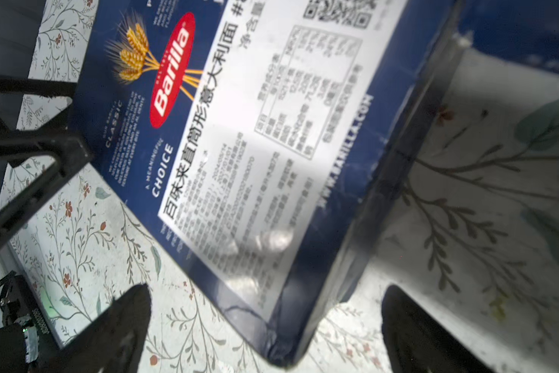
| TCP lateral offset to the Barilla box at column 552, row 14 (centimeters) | right by 4.9 |
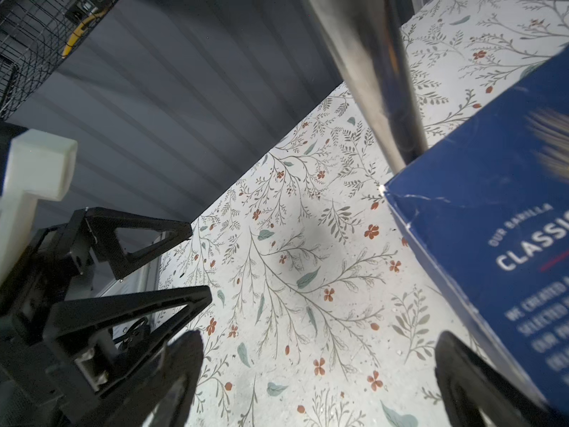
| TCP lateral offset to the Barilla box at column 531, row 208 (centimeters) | right by 7.5 |
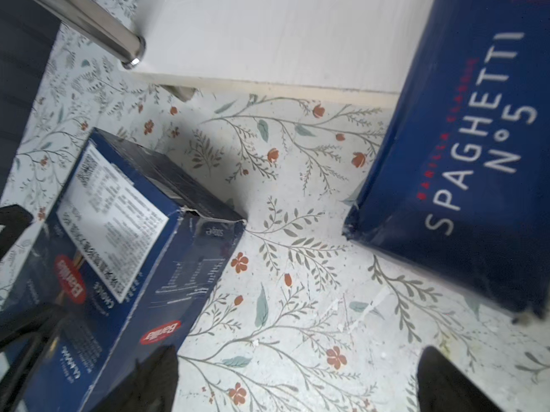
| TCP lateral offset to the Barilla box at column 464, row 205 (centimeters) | right by 5.8 |
